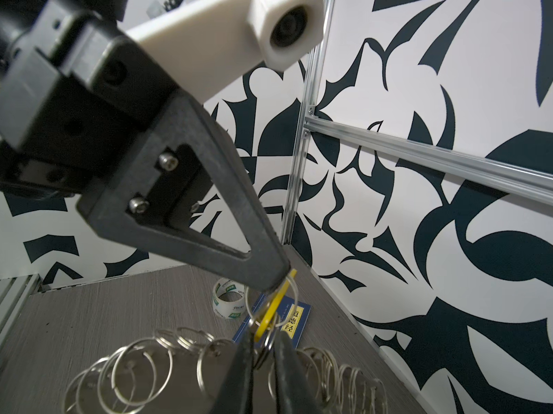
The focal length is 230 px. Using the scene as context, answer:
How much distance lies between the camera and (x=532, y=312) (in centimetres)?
34.3

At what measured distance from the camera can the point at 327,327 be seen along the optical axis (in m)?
0.562

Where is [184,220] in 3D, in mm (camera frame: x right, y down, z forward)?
(-51, 7, 124)

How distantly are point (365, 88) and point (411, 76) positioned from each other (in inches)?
4.35

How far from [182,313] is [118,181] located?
53.0 centimetres

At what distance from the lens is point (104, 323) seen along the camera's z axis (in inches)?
19.00

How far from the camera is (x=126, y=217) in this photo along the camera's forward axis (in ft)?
0.301

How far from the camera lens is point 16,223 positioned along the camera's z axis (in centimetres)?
50.8

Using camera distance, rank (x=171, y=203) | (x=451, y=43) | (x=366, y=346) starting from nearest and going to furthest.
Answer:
1. (x=171, y=203)
2. (x=451, y=43)
3. (x=366, y=346)

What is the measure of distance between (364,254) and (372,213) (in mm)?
102

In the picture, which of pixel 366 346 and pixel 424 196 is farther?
pixel 366 346

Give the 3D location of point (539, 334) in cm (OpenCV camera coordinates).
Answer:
(36.3, 16.6, 33.8)

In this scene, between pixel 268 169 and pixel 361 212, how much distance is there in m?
0.320

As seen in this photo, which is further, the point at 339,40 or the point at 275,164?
the point at 275,164

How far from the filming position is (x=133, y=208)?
9.1cm

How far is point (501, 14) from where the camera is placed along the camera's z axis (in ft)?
1.125

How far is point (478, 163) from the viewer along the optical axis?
0.351 metres
